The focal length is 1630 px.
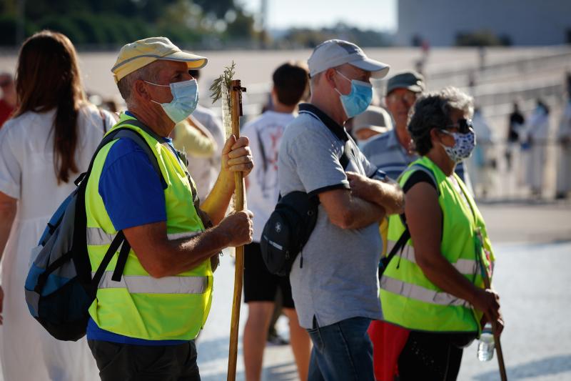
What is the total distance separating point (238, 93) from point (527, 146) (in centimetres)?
2828

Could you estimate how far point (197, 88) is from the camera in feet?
20.1

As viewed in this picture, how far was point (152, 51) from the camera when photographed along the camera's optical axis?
19.4 ft

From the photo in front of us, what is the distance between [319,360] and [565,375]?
503cm

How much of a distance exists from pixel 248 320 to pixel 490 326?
2.75m

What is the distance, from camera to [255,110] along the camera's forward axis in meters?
57.3

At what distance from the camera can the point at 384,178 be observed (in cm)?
736

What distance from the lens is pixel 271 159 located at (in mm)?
11090

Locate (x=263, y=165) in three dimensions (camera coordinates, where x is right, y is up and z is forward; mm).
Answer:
(-153, 171, 11104)

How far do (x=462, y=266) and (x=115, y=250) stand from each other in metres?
2.35

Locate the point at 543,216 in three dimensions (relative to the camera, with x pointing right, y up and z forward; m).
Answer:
(4.44, -0.45, 28.01)

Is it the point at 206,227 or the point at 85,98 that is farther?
the point at 85,98

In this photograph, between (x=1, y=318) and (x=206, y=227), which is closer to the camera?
(x=206, y=227)

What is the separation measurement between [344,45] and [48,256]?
6.48ft

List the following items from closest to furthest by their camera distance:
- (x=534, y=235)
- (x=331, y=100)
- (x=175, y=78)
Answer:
(x=175, y=78) < (x=331, y=100) < (x=534, y=235)

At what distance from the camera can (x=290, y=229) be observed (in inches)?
263

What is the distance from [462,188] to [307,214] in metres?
1.37

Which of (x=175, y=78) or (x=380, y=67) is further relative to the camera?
(x=380, y=67)

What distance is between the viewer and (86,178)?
19.1ft

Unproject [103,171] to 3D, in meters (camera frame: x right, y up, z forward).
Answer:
(-0.63, 0.07, 5.59)

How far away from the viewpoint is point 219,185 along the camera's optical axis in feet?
21.5

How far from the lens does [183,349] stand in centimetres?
587

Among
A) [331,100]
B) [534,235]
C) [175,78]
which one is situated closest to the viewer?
[175,78]
